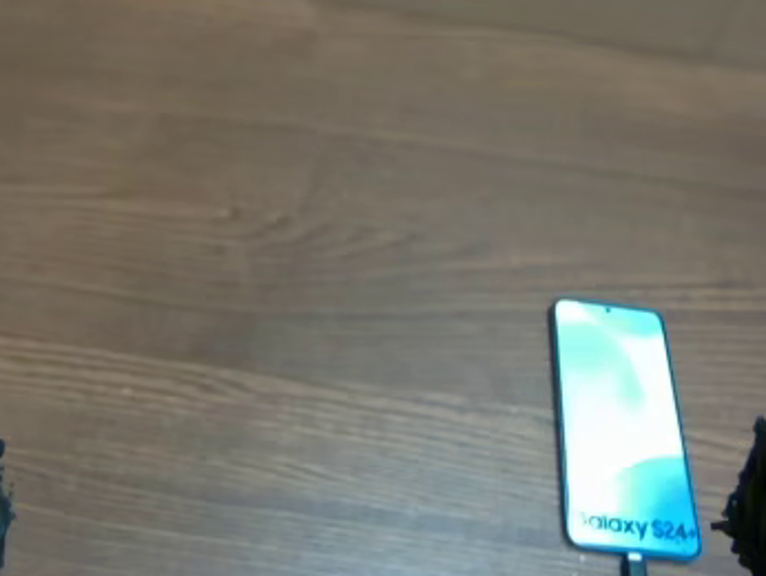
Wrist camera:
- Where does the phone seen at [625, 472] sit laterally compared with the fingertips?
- Right 16.2 centimetres.
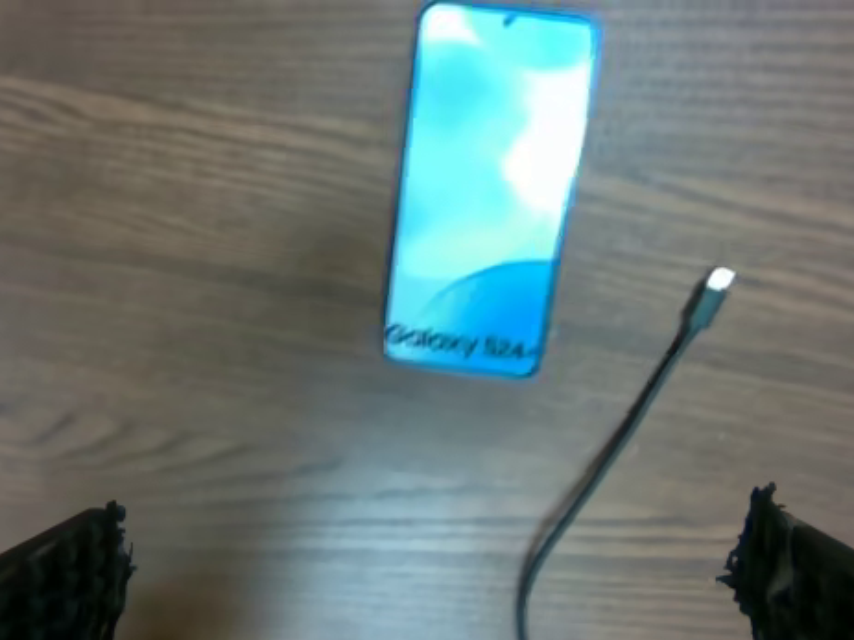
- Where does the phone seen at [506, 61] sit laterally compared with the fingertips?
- Right 3.9 centimetres.
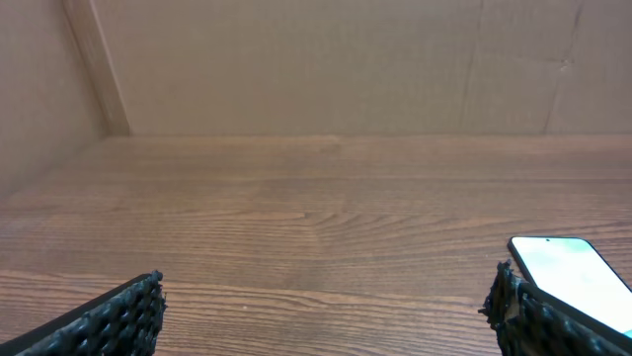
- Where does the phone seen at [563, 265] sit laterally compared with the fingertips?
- Right 23.4 centimetres.
